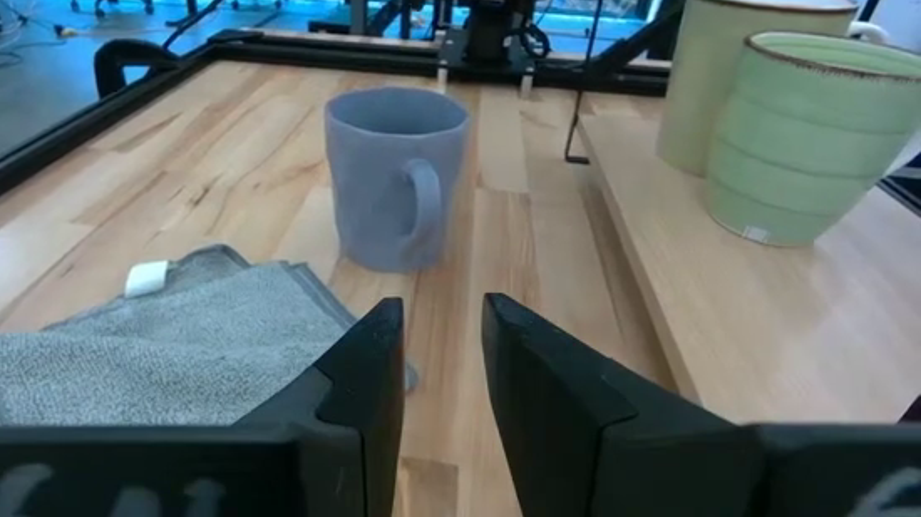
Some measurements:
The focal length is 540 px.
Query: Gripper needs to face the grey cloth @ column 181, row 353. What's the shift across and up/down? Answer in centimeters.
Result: 10.7 cm left and 8.6 cm down.
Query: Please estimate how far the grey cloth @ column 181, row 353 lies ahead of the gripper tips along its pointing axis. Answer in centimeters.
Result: About 11.8 cm along the axis.
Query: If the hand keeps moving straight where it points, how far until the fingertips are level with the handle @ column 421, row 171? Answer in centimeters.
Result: I'd say 19.6 cm.
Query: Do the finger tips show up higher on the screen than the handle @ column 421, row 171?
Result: Nope.
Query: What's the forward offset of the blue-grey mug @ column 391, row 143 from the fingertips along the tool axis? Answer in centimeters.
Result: Around 19.7 cm forward.
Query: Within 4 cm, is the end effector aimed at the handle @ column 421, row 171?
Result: Yep.
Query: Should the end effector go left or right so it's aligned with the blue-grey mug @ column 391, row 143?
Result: Left, I think.
